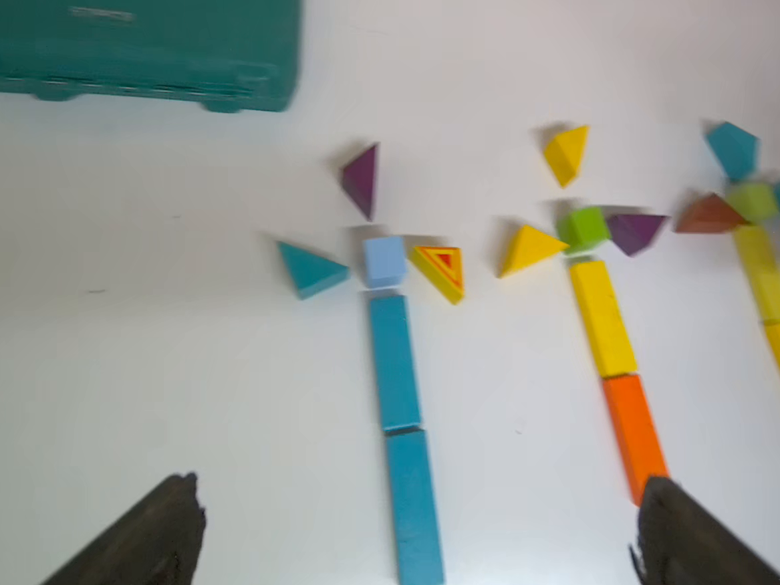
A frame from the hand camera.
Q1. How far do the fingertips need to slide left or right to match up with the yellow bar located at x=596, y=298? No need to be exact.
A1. 151 millimeters to the right

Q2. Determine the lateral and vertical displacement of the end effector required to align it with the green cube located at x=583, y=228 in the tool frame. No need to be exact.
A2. 141 millimeters to the right, 73 millimeters down

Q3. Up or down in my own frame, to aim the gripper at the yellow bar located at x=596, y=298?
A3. down

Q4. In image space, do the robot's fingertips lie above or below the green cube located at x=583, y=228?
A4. below

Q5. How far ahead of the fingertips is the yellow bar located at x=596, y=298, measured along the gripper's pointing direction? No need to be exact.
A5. 259 millimeters

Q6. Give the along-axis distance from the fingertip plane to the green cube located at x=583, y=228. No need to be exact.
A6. 286 millimeters

